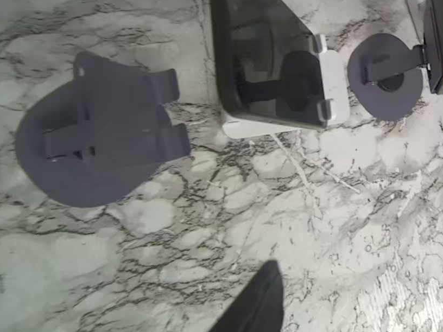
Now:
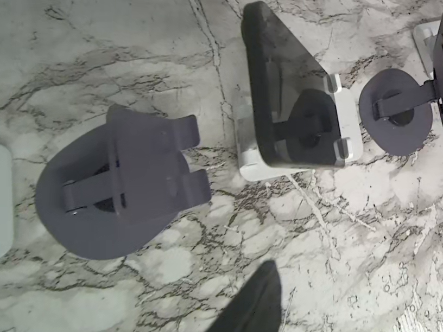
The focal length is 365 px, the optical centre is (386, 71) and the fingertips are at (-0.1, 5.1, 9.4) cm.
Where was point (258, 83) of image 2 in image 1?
[219, 34]
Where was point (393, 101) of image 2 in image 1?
[382, 66]
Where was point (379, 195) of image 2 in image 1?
[365, 158]
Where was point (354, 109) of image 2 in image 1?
[342, 72]
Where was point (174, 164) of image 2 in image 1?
[153, 117]
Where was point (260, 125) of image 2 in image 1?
[230, 81]
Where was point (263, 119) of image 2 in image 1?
[226, 74]
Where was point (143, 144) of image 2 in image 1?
[120, 96]
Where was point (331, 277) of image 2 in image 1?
[313, 235]
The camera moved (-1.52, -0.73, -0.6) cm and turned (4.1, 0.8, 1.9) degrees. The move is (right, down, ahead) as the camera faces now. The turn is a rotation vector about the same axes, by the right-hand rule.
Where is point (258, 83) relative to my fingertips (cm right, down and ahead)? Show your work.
Match in image 1: (219, 34)
Lens distortion: small
With the camera's turn undone = (219, 34) rotated by (-4.1, -0.8, -1.9) degrees = (213, 66)
Parallax in x = 213 − 258 = -45 px
Pixels from centre = 213 − 386 = -173 px
Depth = (focal length × move right − pixels from centre × move ahead) ÷ parallax = (365 × (-1.52) − (-173) × (-0.6)) ÷ (-45) = (-554.8 − 103.8) ÷ (-45) = -658.6 ÷ (-45) = 14.6 cm
Right of the camera = (x − centre x) × depth ÷ focal length = (258 − 386) × 14.6 ÷ 365 = -5.1 cm
Down from the camera = (y − centre y) × depth ÷ focal length = (83 − 71) × 14.6 ÷ 365 = 0.5 cm
From the fingertips = (right, down, depth) − fingertips = (-5.1, 0.5, 14.6) − (-0.1, 5.1, 9.4) = (-5.0, -4.6, 5.2) cm
Between the fingers? no
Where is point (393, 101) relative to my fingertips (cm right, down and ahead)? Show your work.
Match in image 1: (382, 66)
Lens distortion: small
With the camera's turn undone = (382, 66) rotated by (-4.1, -0.8, -1.9) degrees = (377, 92)
Parallax in x = 377 − 393 = -16 px
Pixels from centre = 377 − 386 = -9 px
Depth = (focal length × move right − pixels from centre × move ahead) ÷ parallax = (365 × (-1.52) − (-9) × (-0.6)) ÷ (-16) = (-554.8 − 5.4) ÷ (-16) = -560.2 ÷ (-16) = 35.0 cm
Right of the camera ≈ 0.6 cm
Down from the camera ≈ 2.7 cm
From the fingertips = (right, down, depth) − fingertips = (0.6, 2.7, 35.0) − (-0.1, 5.1, 9.4) = (0.7, -2.4, 25.6) cm
Between the fingers? no
